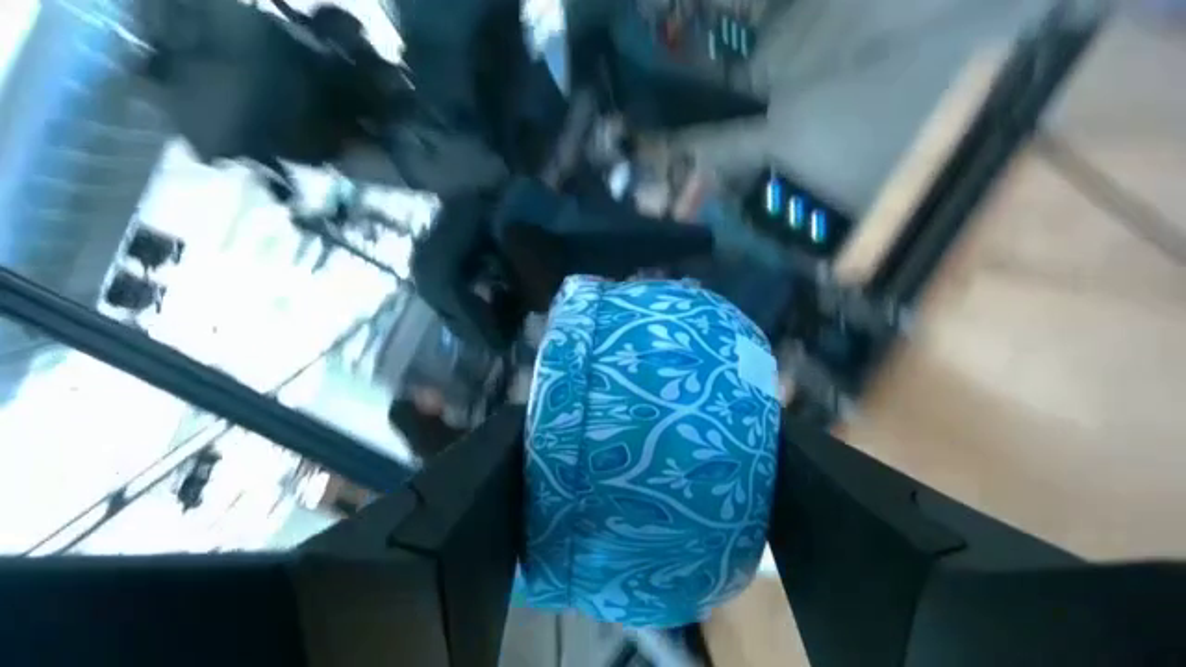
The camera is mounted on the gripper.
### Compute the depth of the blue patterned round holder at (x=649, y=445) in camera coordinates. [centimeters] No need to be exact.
Approximately 8 centimeters.

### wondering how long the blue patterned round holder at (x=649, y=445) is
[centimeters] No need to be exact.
Approximately 6 centimeters.

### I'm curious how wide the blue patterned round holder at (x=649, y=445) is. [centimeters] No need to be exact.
Approximately 4 centimeters.

